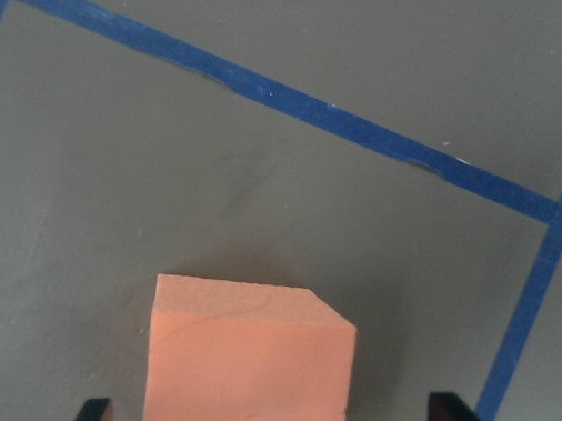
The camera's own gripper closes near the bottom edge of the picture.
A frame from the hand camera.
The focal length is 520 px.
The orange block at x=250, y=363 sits 0.027 meters from the gripper's fingertips.
